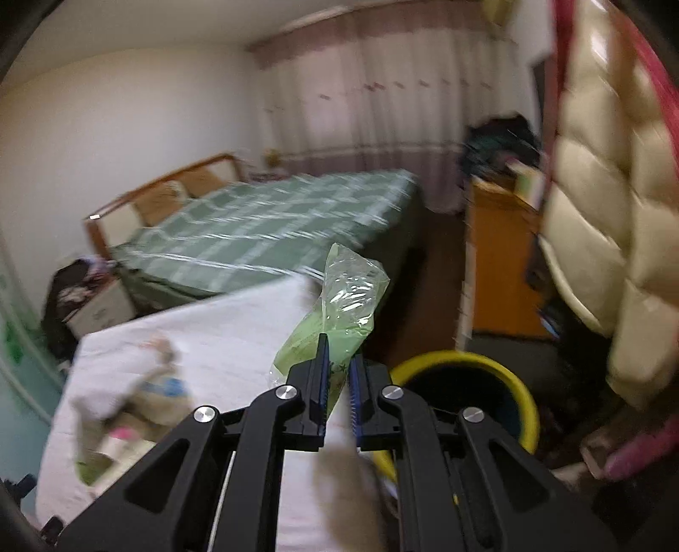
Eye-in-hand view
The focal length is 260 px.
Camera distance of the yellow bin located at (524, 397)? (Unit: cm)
27.2 centimetres.
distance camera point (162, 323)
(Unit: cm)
45.1 centimetres.
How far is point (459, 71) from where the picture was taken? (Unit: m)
1.798 metres.
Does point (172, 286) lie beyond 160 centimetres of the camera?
Nope.
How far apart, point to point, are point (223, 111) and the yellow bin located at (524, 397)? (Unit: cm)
357.4 centimetres.
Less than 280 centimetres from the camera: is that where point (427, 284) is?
Yep.
